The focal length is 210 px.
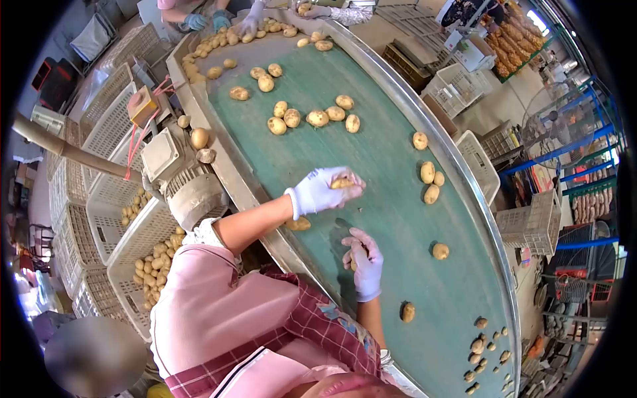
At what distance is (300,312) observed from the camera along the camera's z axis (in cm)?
24.8

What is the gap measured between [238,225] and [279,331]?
19.4 centimetres

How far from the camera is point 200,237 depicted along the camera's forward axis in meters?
0.316

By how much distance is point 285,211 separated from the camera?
347mm

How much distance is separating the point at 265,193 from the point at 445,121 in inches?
36.15

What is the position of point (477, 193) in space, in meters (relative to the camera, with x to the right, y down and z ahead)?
(0.506, -0.018, 0.513)

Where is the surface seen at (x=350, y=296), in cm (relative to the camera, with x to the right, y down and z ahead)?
(7.8, 24.4, 46.9)

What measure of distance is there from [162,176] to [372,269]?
0.479 metres

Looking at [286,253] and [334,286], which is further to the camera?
[334,286]

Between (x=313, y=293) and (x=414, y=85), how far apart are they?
2124 mm

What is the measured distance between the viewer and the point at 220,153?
42.1cm

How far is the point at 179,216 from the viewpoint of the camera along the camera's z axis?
36.5cm

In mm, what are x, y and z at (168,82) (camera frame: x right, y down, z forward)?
(-490, -381, 450)

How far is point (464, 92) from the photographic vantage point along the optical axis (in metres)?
1.529

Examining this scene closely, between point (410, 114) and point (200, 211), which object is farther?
point (410, 114)

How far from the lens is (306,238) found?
0.474 metres

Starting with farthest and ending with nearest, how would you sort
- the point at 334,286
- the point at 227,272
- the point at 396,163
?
the point at 396,163
the point at 334,286
the point at 227,272

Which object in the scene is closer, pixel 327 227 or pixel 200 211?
pixel 200 211

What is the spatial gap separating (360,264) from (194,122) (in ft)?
1.694

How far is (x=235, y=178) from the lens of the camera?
41.8 cm

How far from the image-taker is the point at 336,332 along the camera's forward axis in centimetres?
24.2

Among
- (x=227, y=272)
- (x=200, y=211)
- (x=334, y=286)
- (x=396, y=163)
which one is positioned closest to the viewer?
(x=227, y=272)

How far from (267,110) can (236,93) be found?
105 mm
